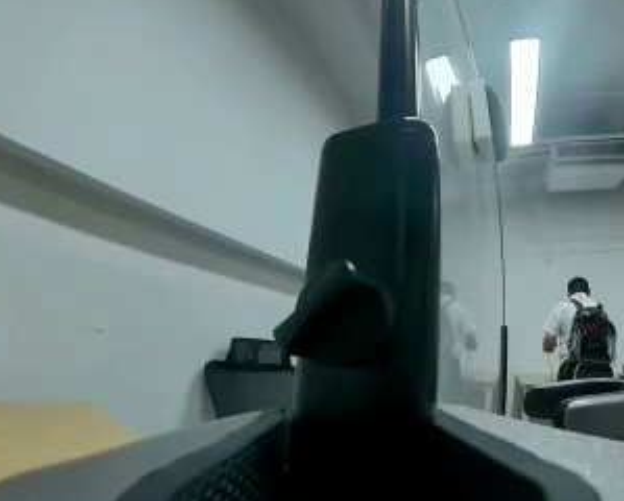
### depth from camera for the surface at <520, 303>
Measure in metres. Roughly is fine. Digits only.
3.2

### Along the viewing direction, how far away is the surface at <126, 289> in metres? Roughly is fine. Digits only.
1.1

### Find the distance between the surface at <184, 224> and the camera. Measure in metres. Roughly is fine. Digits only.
1.3

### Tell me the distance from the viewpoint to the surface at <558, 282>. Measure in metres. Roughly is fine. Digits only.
3.1

